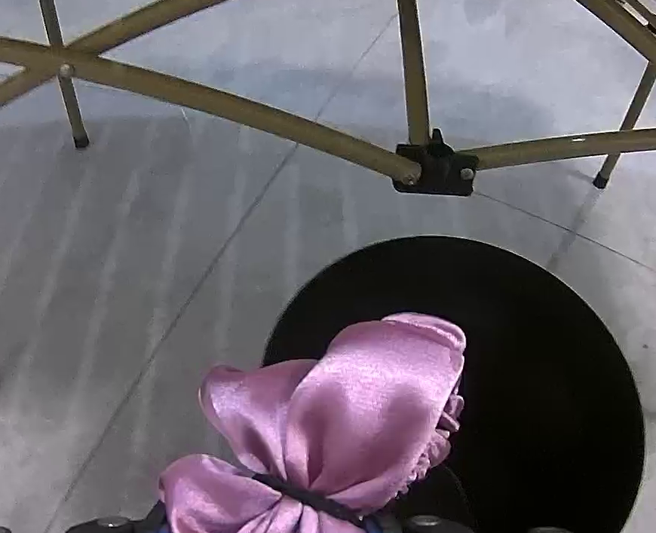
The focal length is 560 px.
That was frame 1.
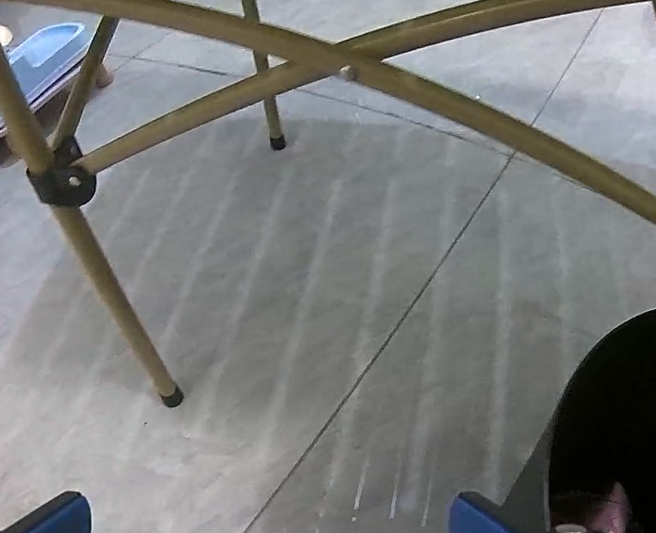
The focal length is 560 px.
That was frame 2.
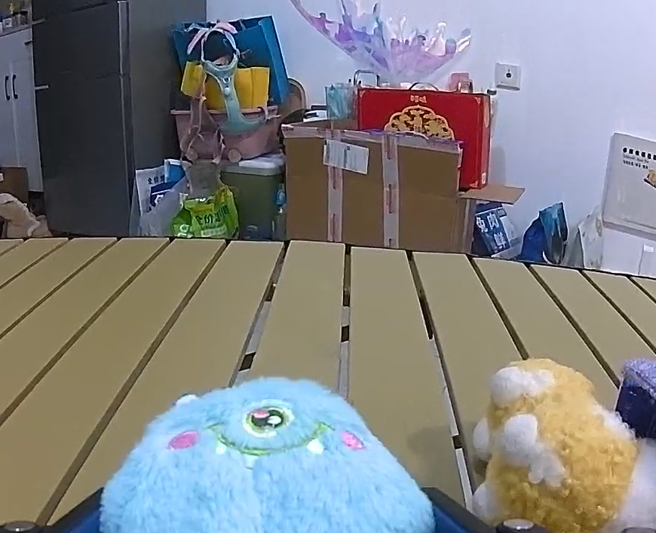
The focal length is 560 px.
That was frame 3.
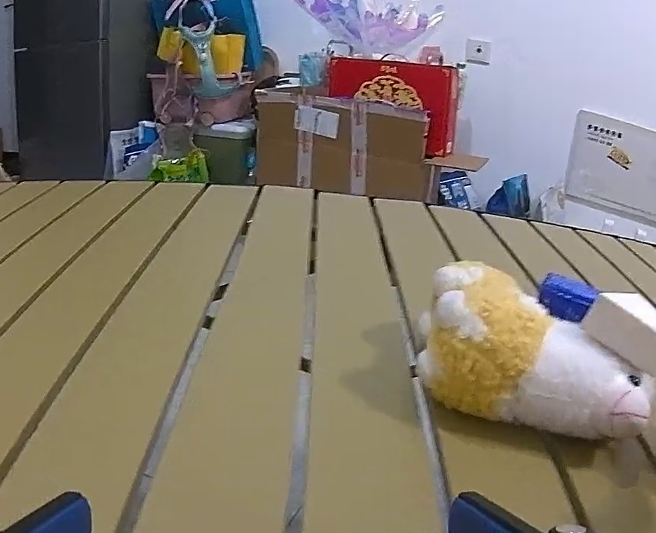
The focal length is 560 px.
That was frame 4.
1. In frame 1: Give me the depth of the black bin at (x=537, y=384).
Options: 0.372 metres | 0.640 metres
0.372 metres
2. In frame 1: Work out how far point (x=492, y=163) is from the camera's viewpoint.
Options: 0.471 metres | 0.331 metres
0.331 metres
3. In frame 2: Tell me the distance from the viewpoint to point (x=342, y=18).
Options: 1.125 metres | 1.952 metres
1.125 metres
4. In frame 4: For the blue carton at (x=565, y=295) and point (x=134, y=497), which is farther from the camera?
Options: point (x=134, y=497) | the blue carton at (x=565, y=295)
the blue carton at (x=565, y=295)
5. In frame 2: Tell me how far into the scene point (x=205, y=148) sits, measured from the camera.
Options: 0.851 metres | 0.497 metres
0.851 metres
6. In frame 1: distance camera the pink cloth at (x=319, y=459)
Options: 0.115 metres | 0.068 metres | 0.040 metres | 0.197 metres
0.115 metres
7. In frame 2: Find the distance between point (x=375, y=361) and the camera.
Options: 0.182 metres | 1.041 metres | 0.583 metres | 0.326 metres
0.583 metres
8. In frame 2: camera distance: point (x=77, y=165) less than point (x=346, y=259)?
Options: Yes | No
Yes
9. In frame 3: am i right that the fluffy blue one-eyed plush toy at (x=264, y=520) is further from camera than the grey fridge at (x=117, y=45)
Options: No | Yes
No
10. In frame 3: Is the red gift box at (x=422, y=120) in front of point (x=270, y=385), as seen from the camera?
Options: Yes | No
No
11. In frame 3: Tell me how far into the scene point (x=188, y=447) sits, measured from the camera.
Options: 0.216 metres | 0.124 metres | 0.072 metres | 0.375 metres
0.124 metres
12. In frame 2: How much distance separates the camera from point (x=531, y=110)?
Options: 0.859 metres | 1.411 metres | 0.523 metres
0.859 metres
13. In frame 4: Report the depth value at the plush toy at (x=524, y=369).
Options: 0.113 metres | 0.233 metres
0.233 metres
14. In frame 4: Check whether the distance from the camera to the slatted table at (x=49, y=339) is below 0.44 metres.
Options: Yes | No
Yes
